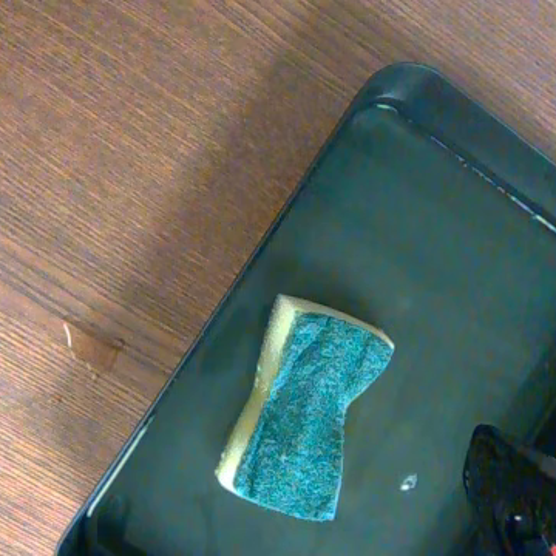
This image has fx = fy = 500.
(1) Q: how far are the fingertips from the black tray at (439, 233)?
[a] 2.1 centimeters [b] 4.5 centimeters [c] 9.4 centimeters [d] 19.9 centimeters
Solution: [d]
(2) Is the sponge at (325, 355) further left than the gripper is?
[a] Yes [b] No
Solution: [b]
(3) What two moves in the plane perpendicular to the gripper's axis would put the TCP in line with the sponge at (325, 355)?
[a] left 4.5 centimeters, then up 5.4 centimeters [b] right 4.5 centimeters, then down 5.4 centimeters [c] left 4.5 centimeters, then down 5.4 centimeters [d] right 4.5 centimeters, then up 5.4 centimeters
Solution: [b]
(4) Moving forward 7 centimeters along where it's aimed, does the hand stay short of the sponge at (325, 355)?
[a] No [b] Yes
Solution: [b]
